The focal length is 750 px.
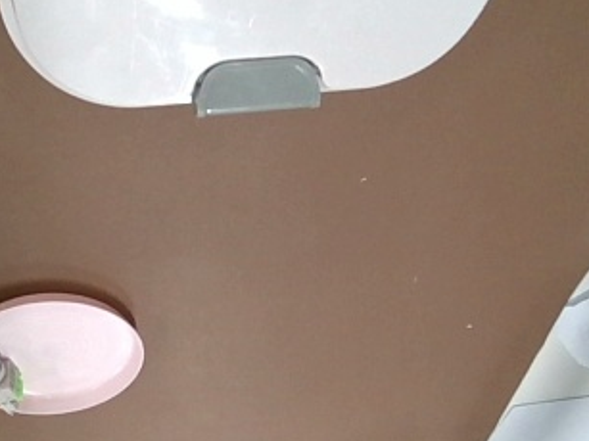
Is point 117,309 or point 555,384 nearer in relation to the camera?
point 117,309

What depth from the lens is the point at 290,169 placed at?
0.627 metres

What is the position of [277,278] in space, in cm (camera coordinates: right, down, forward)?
(-1.8, 5.7, 72.2)

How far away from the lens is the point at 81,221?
1.997 ft

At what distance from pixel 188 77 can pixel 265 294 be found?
15.67 inches

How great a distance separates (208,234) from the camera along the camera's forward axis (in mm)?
658

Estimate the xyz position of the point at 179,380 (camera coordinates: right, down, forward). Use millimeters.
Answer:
(-127, 177, 803)

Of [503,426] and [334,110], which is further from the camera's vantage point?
[503,426]

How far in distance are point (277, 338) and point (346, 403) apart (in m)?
0.184

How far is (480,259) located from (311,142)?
26.5cm

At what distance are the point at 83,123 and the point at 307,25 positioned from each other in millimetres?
242

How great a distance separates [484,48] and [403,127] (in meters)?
0.084

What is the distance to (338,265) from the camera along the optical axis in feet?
2.400

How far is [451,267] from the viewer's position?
0.778 metres

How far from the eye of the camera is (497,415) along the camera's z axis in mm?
1043

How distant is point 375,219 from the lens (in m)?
0.699

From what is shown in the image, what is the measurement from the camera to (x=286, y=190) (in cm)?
64.4

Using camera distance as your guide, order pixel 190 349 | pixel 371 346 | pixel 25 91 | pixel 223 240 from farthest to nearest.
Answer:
pixel 371 346 > pixel 190 349 > pixel 223 240 > pixel 25 91

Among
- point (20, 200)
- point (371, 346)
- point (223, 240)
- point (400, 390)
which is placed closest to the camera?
point (20, 200)

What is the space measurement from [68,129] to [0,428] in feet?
1.374

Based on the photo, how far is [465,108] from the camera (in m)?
0.631

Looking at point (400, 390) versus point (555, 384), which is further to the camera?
point (555, 384)

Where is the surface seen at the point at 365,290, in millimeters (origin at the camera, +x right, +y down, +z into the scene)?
(71, 72, 769)
